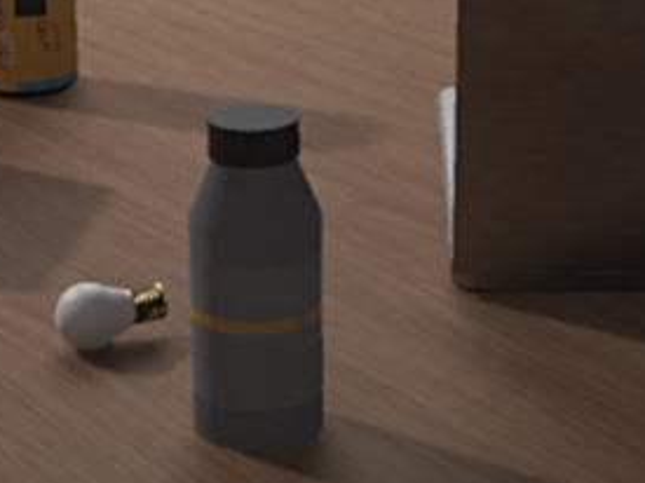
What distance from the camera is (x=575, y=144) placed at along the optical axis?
35.27 inches

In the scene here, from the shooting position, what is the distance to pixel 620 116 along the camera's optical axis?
2.922 ft

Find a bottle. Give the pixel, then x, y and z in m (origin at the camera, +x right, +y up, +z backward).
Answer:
(256, 284), at (-0.021, -0.014, -0.771)

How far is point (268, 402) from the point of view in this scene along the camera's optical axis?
78.6 cm

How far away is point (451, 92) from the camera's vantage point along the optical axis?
3.711 ft

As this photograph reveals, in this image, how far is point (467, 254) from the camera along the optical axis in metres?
0.917

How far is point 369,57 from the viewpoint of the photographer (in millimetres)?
1233

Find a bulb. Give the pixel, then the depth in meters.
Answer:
(106, 313), 0.861 meters
